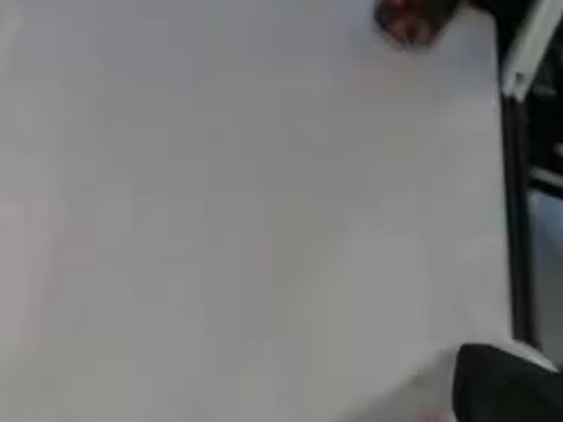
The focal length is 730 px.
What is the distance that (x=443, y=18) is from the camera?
0.657 metres

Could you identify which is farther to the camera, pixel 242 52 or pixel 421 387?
pixel 242 52

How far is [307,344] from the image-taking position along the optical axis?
1.539ft

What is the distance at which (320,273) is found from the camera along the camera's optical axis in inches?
19.92

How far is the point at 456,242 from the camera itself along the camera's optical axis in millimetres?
572

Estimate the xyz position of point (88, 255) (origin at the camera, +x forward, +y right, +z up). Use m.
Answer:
(0.443, -0.122, -0.028)

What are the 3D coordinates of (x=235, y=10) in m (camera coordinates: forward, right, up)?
(0.631, -0.041, 0.171)

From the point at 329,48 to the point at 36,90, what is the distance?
0.263 m

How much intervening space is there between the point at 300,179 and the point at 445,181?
0.126 meters

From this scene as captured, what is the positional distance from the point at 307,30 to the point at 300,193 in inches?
7.12

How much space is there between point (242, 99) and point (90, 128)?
12.9 centimetres

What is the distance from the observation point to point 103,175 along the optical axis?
48.2 cm

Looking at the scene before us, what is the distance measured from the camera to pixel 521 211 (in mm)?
618

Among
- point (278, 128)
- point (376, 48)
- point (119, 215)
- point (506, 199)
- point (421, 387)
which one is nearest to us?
point (421, 387)

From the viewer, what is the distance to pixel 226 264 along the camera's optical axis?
0.479m

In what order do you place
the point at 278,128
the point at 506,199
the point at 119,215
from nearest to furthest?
the point at 119,215 → the point at 278,128 → the point at 506,199

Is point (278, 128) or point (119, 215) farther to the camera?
point (278, 128)

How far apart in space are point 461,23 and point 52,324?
509 mm

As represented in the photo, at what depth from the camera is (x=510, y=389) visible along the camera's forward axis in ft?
0.318

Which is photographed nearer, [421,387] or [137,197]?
[421,387]

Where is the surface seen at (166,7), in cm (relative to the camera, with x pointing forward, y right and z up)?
(59.9, -9.6, 16.8)

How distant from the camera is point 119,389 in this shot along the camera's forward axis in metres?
0.402

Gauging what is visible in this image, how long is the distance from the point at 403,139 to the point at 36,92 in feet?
0.963
